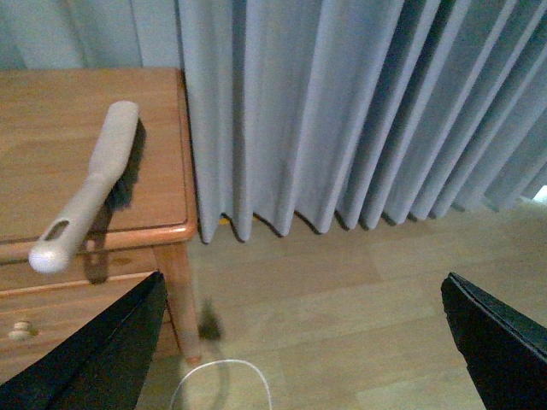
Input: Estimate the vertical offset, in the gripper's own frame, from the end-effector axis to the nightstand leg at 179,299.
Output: Move 29.7cm down.
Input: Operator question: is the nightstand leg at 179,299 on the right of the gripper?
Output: no
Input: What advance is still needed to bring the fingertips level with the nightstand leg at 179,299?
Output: About 29.1cm, forward only.
